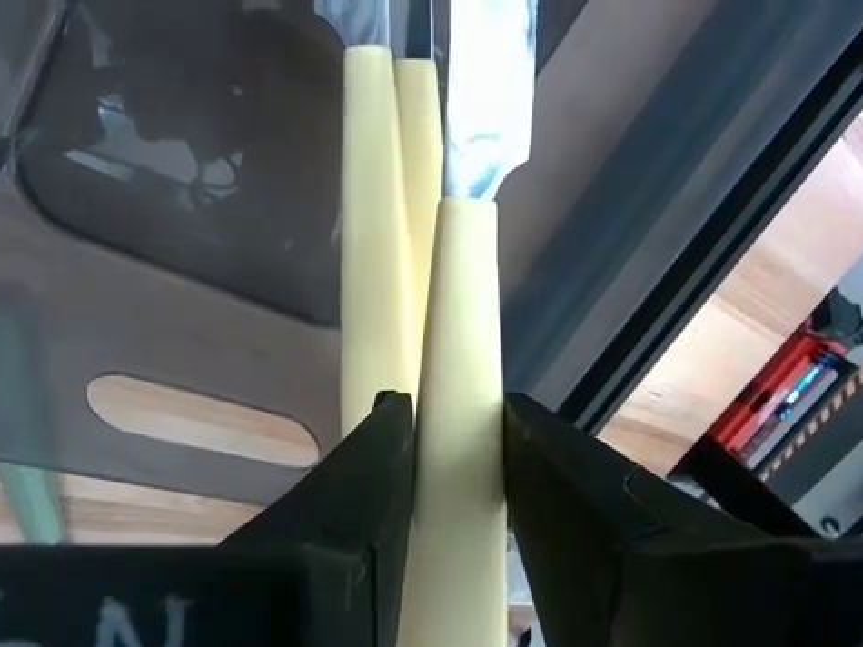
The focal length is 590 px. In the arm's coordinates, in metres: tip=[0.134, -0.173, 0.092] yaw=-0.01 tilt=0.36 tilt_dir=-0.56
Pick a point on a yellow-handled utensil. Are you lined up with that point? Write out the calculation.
Yellow-handled utensil: pixel (460, 273)
Going straight down, the gripper lands at: (423, 346)
Gap right in the picture ≈ 0.000 m
Gap up in the picture ≈ 0.027 m
Picture right, in the arm's axes = (cos(yaw), sin(yaw)) = (cos(-0.01), sin(-0.01)) = (1.000, -0.010)
Picture up, in the arm's axes = (-sin(yaw), cos(yaw)) = (0.010, 1.000)
Move = gap right · picture right + gap up · picture up = 0.000 · (1.000, -0.010) + 0.027 · (0.010, 1.000) = (0.000, 0.027) m
New position = tip + move = (0.134, -0.173) + (0.000, 0.027) = (0.134, -0.146) m
Distance to move = √(0.000² + 0.027²) = 0.027 m
Lined up (within 0.02 m)? 0.027 ≥ 0.02, so no
